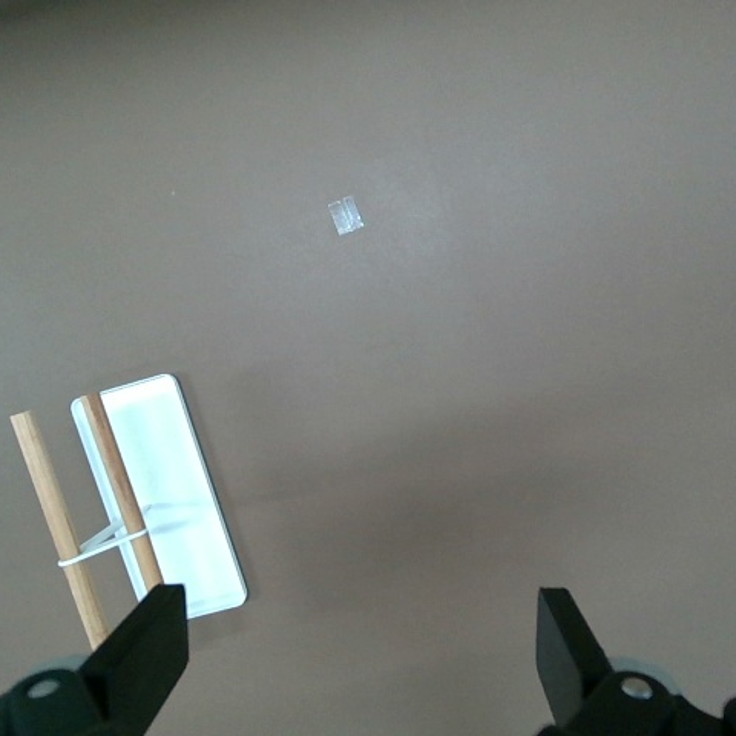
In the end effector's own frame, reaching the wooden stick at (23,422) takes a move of 24.1 cm left, 1.1 cm up and 22.8 cm forward.
